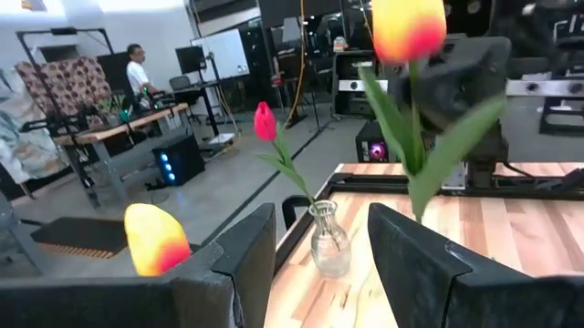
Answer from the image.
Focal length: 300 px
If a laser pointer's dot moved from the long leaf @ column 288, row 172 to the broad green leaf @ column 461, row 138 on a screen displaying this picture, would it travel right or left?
right
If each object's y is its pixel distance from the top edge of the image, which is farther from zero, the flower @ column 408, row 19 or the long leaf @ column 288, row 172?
the long leaf
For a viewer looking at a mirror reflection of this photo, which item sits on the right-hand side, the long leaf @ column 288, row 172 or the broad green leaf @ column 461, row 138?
the long leaf
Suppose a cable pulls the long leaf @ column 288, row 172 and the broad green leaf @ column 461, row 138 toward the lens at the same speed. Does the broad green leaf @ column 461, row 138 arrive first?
yes
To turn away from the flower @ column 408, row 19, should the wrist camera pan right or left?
left
